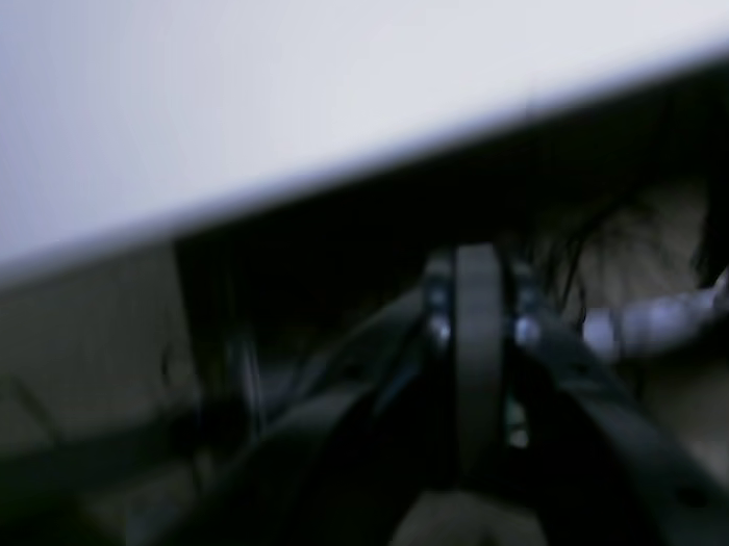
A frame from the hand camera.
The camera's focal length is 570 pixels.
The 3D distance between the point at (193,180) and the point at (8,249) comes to 8.6 cm.
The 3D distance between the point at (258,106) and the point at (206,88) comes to 2.0 cm.
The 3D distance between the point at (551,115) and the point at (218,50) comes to 10.0 cm.
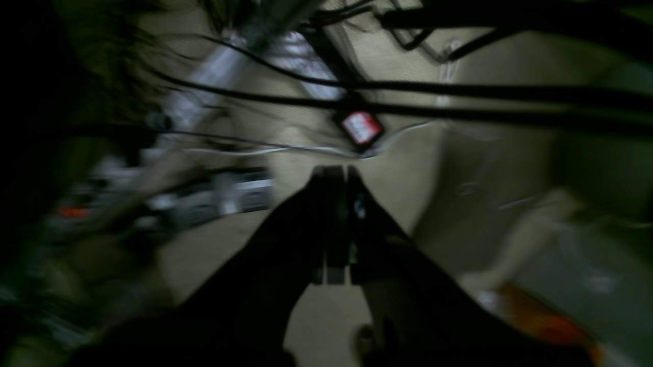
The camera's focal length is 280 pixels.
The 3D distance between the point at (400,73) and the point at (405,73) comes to 0.7 cm.
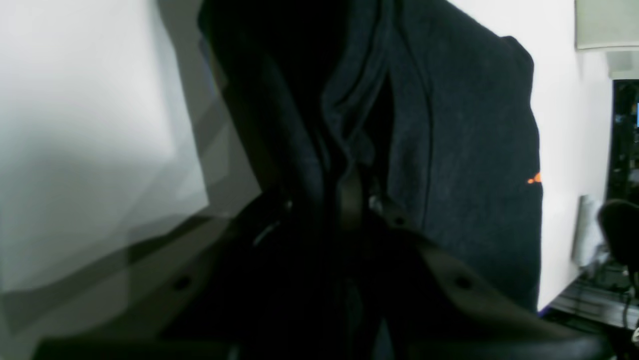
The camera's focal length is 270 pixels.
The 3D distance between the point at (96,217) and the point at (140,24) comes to 6.5 cm.
